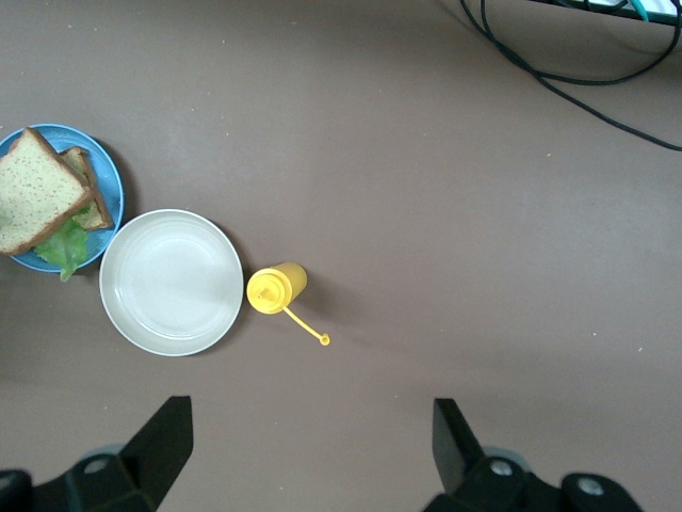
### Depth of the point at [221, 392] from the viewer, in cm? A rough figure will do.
I'd say 58 cm.

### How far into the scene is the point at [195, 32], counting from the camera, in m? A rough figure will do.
0.55 m from the camera.

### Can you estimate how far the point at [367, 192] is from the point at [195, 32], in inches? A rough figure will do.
That's roughly 12 in.

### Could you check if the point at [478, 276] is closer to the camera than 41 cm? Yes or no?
no

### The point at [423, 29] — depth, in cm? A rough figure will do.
54 cm from the camera.

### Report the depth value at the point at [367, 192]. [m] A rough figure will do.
Its depth is about 0.55 m.

